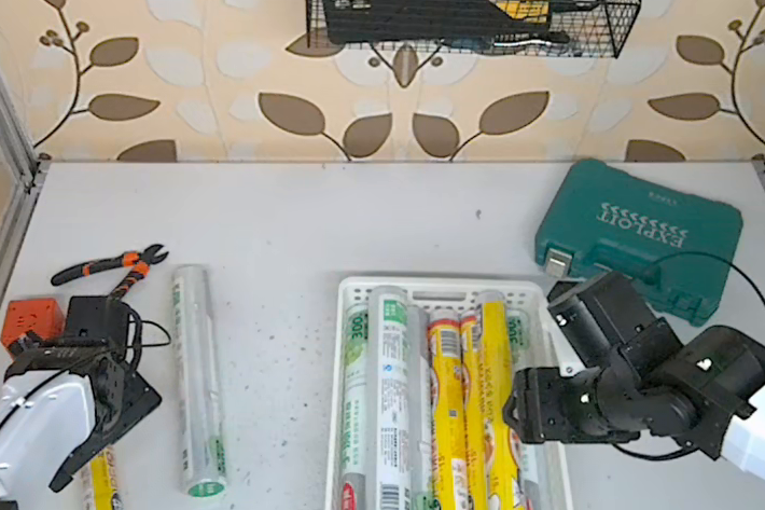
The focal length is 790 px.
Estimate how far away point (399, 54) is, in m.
1.11
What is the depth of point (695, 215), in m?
1.11
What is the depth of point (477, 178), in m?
1.22
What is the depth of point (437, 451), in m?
0.90
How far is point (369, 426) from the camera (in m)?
0.89
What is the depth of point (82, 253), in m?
1.12
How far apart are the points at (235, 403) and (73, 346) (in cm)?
29.5
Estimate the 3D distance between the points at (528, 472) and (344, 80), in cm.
59.4
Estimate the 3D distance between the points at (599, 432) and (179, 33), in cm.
75.5
